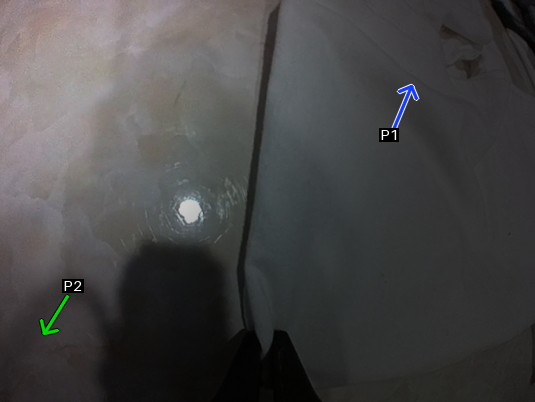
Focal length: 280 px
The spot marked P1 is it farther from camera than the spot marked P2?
Yes
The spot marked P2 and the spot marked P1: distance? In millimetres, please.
192 millimeters
